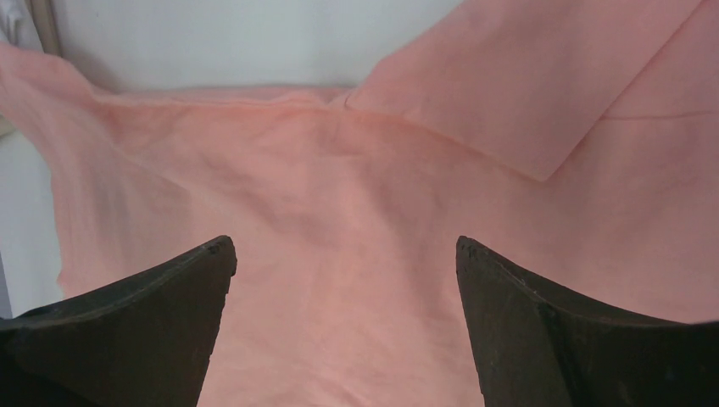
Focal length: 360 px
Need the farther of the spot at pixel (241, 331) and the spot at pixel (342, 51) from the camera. the spot at pixel (241, 331)
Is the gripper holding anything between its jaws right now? No, nothing is gripped between the jaws, which are apart.
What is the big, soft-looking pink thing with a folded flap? It is a piece of pink fabric, possibly a garment, spread out with part of it folded over.
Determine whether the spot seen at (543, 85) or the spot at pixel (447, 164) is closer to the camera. the spot seen at (543, 85)
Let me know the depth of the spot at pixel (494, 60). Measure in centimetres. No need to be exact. 17 cm
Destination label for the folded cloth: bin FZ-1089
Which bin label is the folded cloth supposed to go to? It should go to bin FZ-1089.
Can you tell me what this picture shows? A pink piece of cloth with a folded flap lies on a pale surface, with two dark gripper fingers reaching in from the bottom corners.
